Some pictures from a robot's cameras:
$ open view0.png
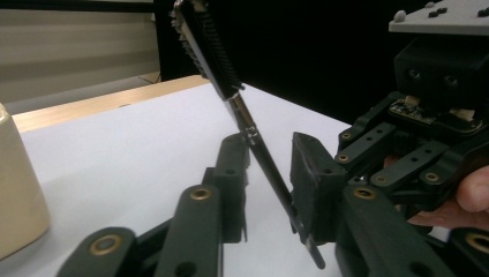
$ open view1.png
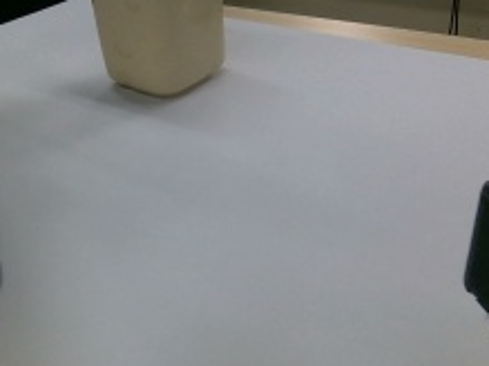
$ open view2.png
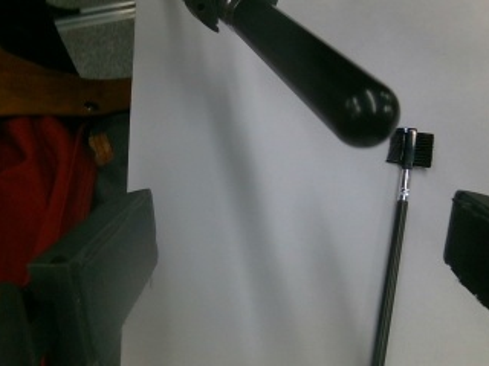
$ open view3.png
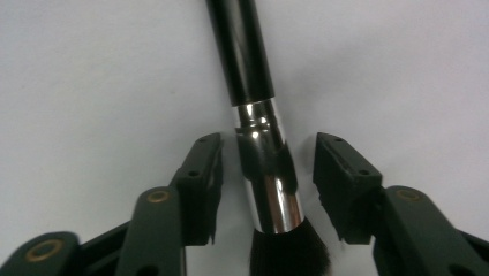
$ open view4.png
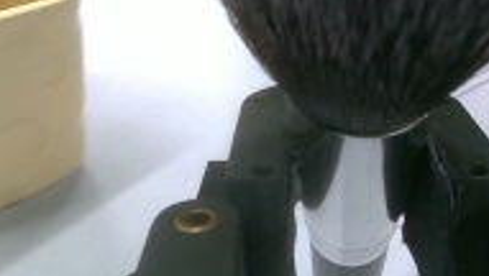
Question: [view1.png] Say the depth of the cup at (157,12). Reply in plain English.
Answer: The depth of the cup at (157,12) is 0.327 m.

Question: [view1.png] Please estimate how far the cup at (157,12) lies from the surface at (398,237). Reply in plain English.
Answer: The vector from the cup at (157,12) to the surface at (398,237) has a length of 0.214 m.

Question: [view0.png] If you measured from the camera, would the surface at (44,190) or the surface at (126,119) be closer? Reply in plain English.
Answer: Between the surface at (44,190) and the surface at (126,119), the lens is nearest to the surface at (44,190).

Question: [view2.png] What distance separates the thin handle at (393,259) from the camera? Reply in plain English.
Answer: From the look of it, the thin handle at (393,259) is 0.169 m from the camera.

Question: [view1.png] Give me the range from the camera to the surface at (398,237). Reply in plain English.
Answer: The surface at (398,237) appears at a camera distance of 0.239 m.

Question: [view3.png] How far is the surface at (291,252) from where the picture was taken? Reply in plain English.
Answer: The depth of the surface at (291,252) is 0.082 m.

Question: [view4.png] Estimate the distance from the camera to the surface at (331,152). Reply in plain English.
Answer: Along the camera's viewing axis, the surface at (331,152) is 0.082 m out.

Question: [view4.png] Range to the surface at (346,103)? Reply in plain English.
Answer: The surface at (346,103) appears at a camera distance of 0.069 m.

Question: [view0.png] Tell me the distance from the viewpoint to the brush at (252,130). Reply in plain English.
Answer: Relative to the camera, the brush at (252,130) sits at a depth of 0.087 m.

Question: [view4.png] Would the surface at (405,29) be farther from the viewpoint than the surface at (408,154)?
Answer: No

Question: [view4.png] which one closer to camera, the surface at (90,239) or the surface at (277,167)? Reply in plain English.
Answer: In the depth comparison of the surface at (90,239) and the surface at (277,167), the closer one is the surface at (277,167).

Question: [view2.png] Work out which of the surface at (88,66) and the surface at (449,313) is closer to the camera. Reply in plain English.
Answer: Measured from the camera, the closer of the surface at (88,66) and the surface at (449,313) is the surface at (449,313).

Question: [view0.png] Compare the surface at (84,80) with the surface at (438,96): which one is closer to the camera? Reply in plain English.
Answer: Of the surface at (84,80) and the surface at (438,96), the camera is closer to the surface at (438,96).

